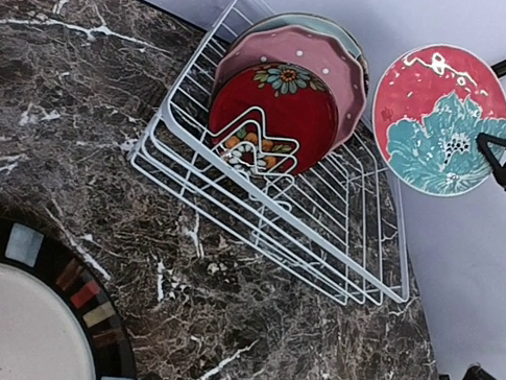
- the red floral plate at (295, 99)_width: 15 cm.
- the dish rack/the red floral plate at (295, 99) farther from lens: The dish rack.
- Distance (the dish rack at (328, 223), the red floral plate at (295, 99)): 25 cm.
